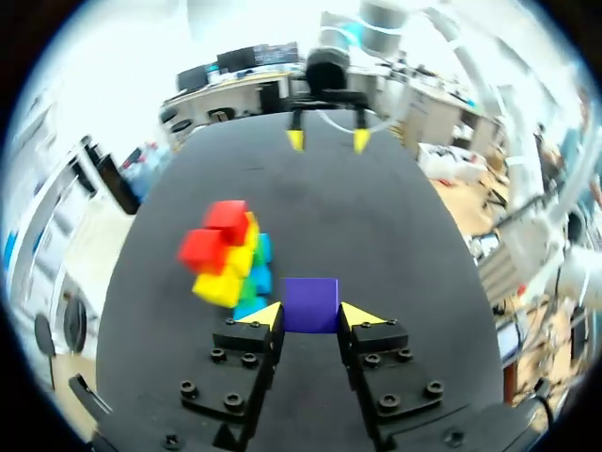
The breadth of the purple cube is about 30mm.
